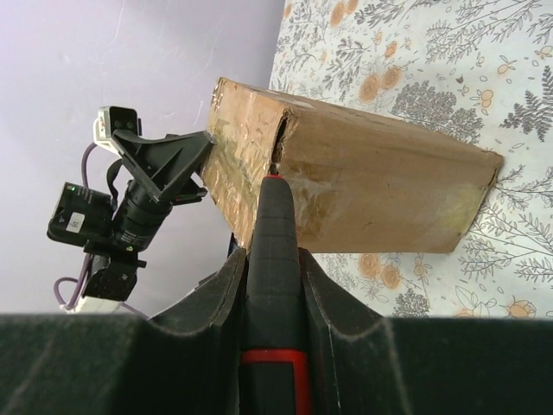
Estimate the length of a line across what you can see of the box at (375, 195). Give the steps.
Physical size ≈ 25.2 cm
Endpoints: (210, 156), (473, 219)
Size in the image = √((473 − 210)² + (219 − 156)²) = 270 px
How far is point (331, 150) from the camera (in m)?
0.21
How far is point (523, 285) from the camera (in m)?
0.27
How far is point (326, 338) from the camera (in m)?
0.06
